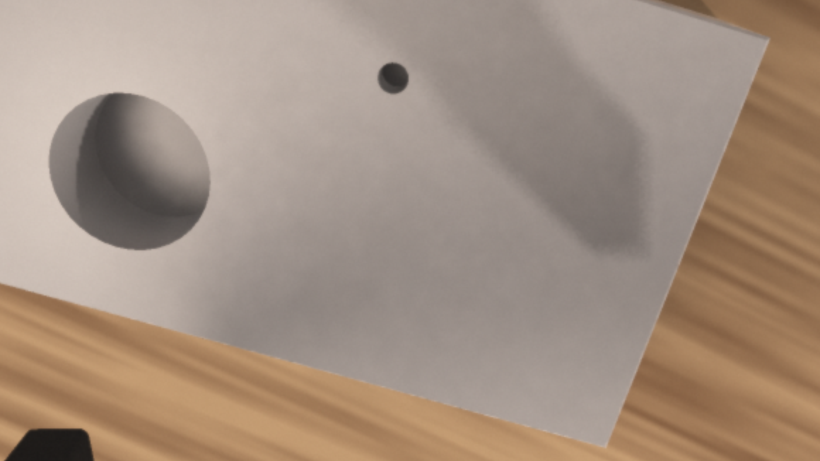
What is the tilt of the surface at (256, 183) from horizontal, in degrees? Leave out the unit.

0

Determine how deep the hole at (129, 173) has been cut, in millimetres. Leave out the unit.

19

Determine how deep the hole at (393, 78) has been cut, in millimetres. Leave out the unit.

7

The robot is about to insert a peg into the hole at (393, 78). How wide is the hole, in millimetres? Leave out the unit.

5

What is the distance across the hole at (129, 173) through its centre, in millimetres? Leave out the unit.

26

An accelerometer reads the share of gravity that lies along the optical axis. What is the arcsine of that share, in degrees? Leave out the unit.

71

